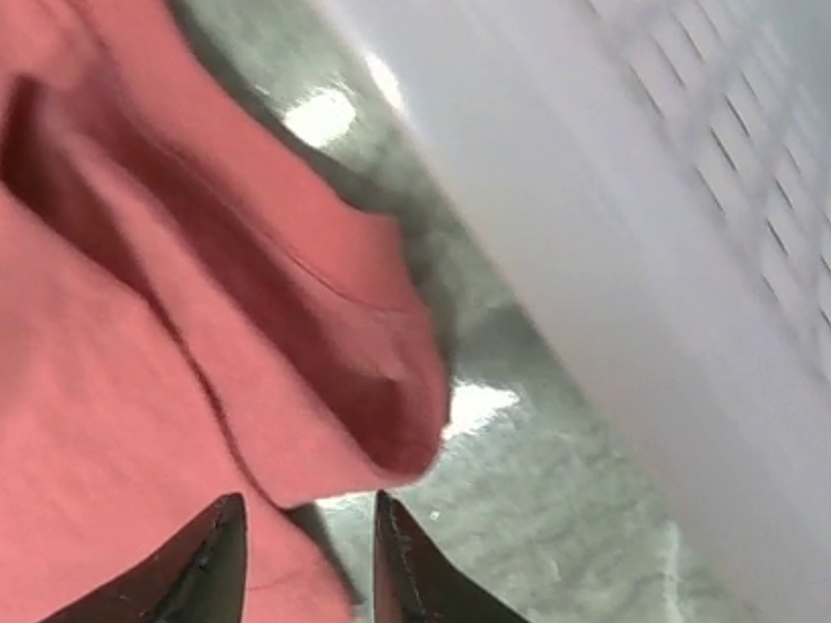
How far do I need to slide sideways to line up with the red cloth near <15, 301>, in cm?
6.6 cm to the left

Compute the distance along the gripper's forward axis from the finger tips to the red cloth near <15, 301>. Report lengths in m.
0.051 m

